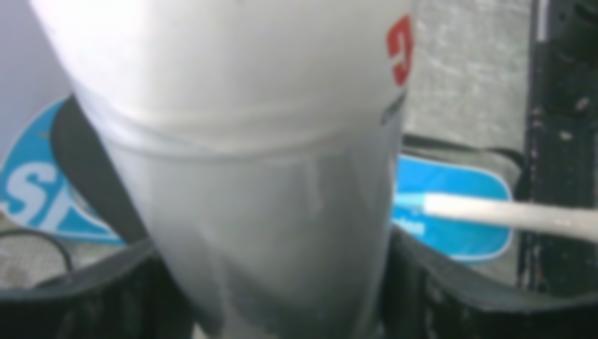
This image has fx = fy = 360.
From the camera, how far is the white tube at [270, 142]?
Approximately 5.7 cm
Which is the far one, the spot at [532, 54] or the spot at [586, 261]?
The spot at [532, 54]
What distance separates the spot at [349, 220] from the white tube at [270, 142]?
Approximately 2.7 cm
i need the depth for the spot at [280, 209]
Approximately 6.5 cm
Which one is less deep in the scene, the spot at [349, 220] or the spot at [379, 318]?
The spot at [349, 220]
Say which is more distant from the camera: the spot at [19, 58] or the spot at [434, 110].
The spot at [19, 58]
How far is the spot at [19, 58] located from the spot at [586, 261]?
Approximately 77.9 cm
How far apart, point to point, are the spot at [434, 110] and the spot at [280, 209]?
Approximately 43.3 cm
